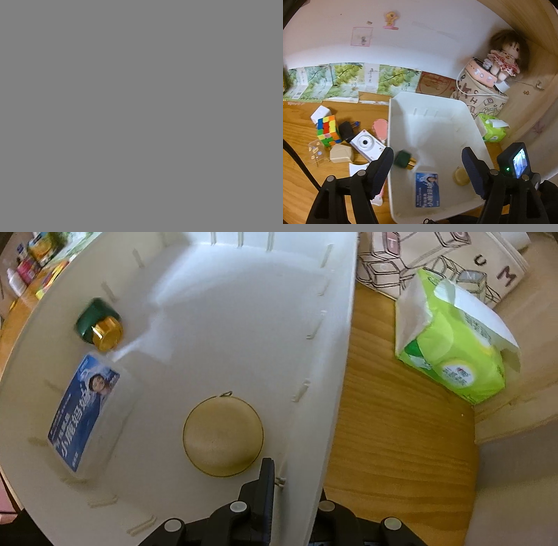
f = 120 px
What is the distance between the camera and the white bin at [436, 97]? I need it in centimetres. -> 33.3 cm
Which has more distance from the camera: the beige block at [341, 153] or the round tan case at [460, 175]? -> the round tan case
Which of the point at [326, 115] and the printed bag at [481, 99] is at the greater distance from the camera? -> the printed bag at [481, 99]
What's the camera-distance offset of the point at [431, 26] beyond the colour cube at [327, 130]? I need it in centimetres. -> 9.2 cm
